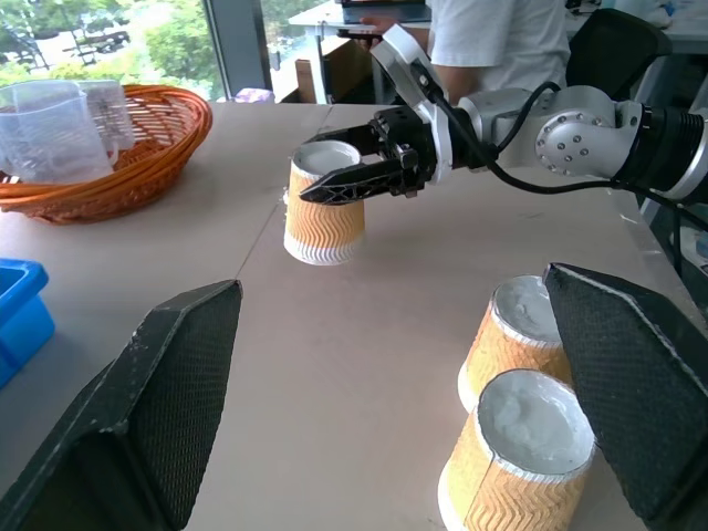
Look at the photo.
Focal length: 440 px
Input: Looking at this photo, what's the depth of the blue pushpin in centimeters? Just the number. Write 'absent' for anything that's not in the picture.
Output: absent
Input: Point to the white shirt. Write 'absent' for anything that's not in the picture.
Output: [498, 43]
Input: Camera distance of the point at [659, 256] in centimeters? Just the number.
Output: 38.1
